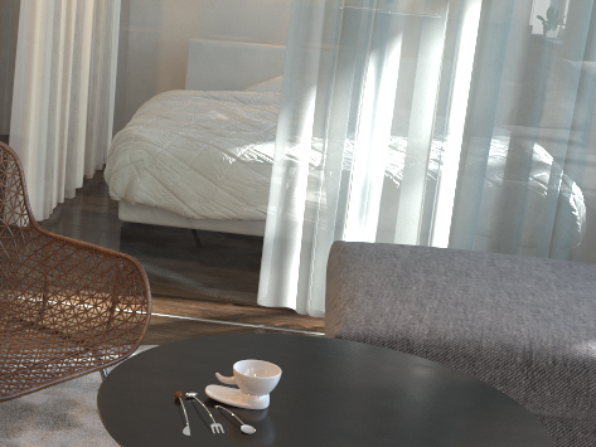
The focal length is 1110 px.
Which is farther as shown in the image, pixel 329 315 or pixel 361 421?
pixel 329 315

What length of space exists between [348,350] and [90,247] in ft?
3.32

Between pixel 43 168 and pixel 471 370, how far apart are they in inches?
71.1

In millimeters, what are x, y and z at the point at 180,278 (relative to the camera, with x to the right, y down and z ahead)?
(-419, 198, 3959)

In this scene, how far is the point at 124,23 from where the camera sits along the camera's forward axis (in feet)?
12.3

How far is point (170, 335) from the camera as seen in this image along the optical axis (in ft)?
12.5

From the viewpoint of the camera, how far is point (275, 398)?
7.04 feet

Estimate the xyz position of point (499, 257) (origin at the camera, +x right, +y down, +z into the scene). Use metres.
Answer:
(0.62, 0.11, 3.55)

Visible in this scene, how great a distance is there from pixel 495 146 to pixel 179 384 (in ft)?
6.45

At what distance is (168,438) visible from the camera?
191 cm

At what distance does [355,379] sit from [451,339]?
57 centimetres

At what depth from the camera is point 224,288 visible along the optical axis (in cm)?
396

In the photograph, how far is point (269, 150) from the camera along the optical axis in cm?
384

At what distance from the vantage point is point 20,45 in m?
3.78

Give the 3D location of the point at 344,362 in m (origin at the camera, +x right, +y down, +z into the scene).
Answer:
(0.10, 0.29, 2.39)

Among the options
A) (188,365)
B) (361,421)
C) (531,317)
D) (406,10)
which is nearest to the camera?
(361,421)

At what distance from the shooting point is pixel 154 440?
1900mm

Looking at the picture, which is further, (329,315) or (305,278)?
(305,278)

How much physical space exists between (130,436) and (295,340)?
2.14ft

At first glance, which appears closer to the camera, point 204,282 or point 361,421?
point 361,421

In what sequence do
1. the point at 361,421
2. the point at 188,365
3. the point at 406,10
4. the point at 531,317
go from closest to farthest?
the point at 361,421
the point at 188,365
the point at 531,317
the point at 406,10

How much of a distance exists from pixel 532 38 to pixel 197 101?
3.66 feet

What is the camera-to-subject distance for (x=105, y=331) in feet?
10.1
